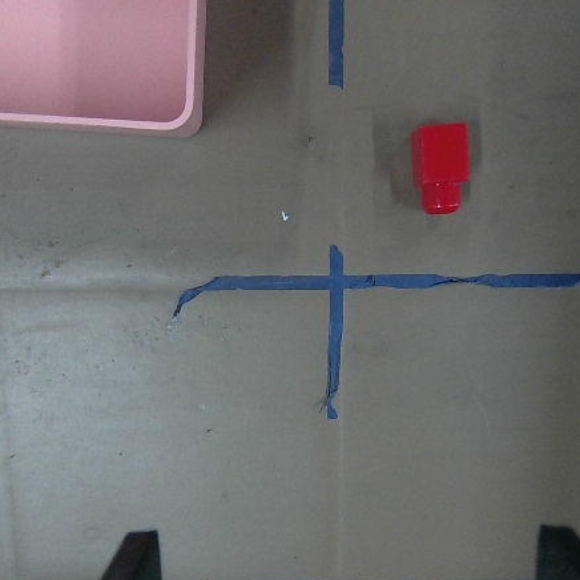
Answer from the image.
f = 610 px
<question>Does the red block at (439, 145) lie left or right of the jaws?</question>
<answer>Right.</answer>
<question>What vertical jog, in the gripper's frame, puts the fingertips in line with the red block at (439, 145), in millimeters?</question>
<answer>149 millimeters up.</answer>
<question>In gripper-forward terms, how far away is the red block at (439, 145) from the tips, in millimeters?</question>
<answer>258 millimeters.</answer>
